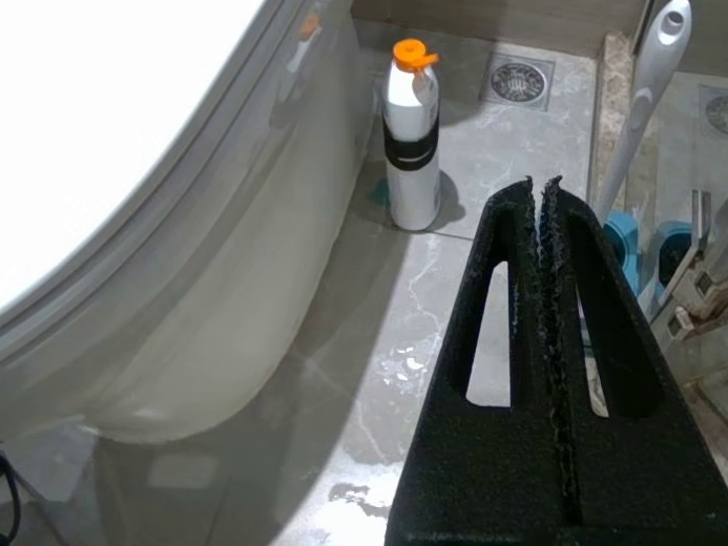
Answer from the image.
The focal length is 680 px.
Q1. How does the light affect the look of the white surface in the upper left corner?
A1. It is so bright that it looks overexposed, with almost no detail.

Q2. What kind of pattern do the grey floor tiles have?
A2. Marble-like pale veining

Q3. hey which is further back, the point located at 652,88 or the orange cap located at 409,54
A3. the orange cap

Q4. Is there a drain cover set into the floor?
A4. Yes, a metal one

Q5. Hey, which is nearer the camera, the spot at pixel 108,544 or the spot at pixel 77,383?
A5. the spot at pixel 77,383

